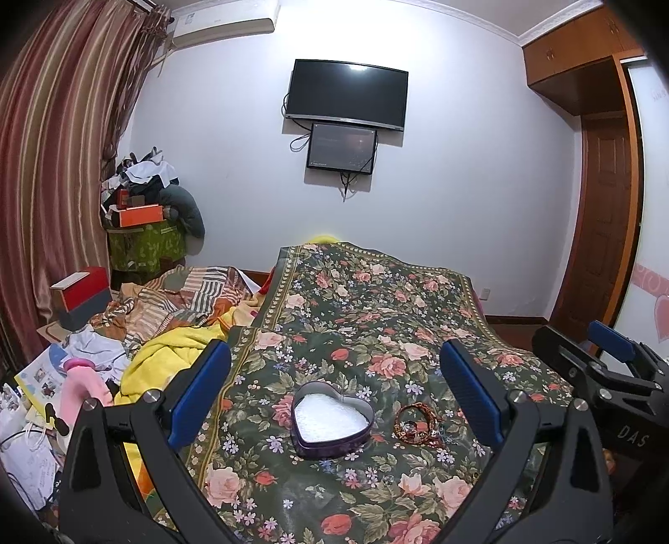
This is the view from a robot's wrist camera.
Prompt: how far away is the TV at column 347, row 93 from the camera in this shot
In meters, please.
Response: 1.320 m

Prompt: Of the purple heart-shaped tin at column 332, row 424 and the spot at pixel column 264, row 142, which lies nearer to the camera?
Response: the purple heart-shaped tin at column 332, row 424

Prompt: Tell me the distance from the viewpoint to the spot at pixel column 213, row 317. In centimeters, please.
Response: 85.2 cm

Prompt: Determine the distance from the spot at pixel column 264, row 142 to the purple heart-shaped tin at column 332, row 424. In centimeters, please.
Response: 163.9 cm

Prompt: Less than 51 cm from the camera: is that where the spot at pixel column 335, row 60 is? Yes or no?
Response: no

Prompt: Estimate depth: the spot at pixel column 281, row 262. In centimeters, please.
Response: 81.0 cm

